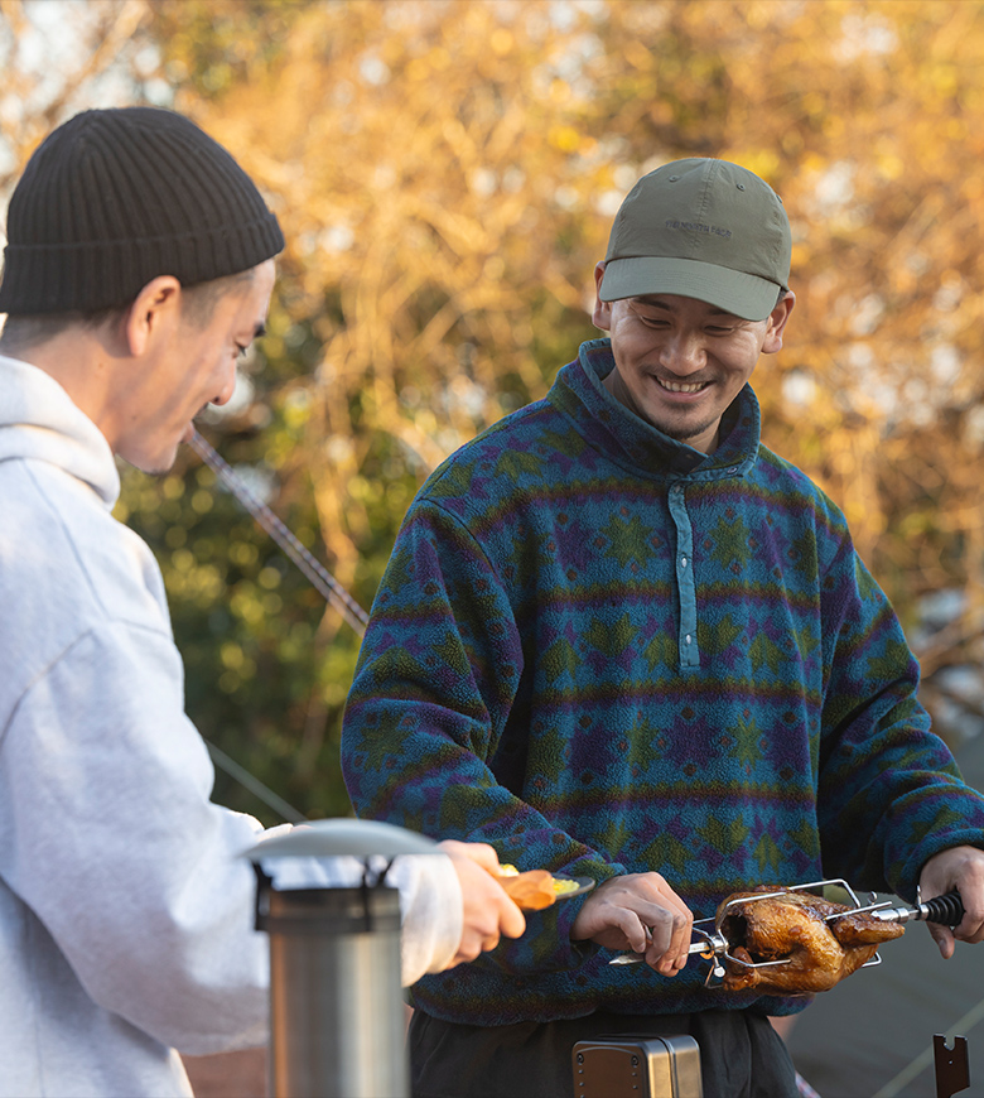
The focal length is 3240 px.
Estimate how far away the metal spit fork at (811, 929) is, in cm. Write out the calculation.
Endpoints: (689, 949), (961, 922)
Real size ≈ 23.6 cm
Size in the image = √((961 − 689)² + (949 − 922)²) = 273 px
Depth = focal length × real size / size in the image = 3240 × 23.6 / 273 = 280.1 cm
